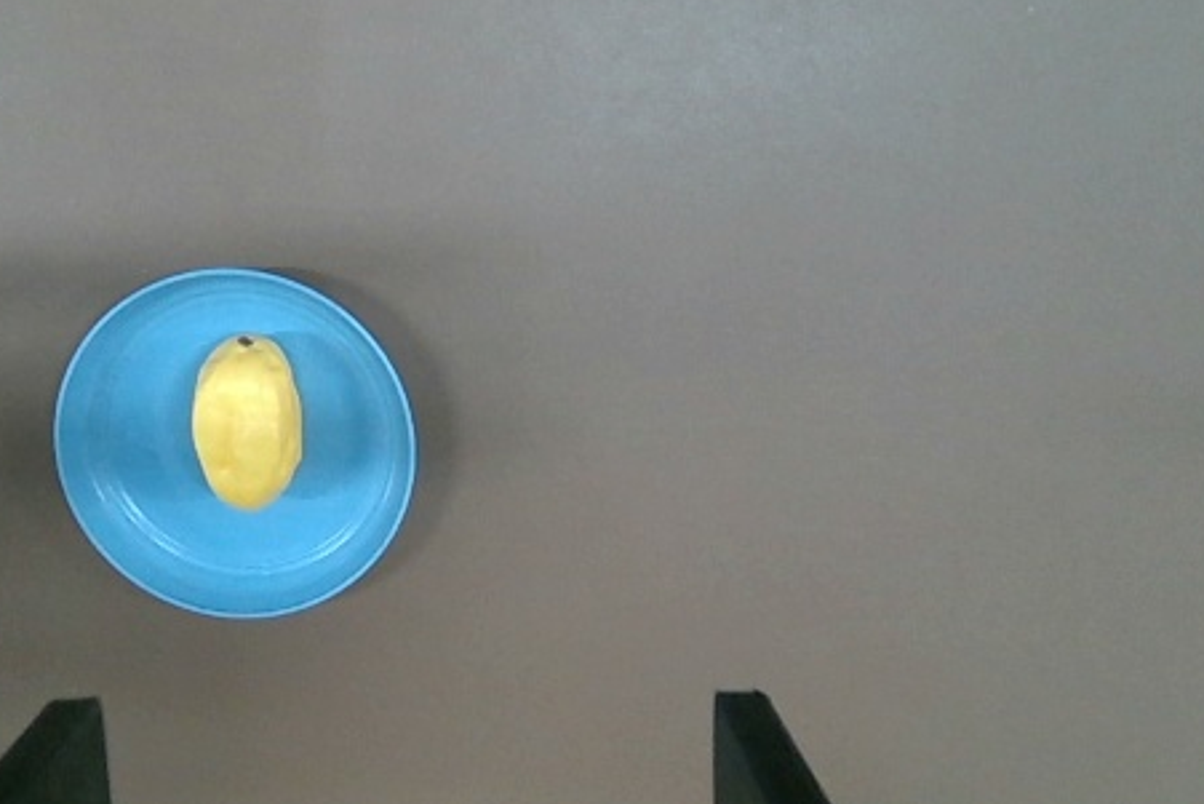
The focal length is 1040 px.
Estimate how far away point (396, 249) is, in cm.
55.9
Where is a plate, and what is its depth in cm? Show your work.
Position in the image: (201, 556)
Endpoints: (57, 443), (415, 443)
Apparent size = 415 - 57 = 358 px
Real size ~ 19.6 cm
Distance = focal length * real size / apparent size = 1040 * 19.6 / 358 = 56.9 cm
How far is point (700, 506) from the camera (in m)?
0.58
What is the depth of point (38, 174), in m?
0.56
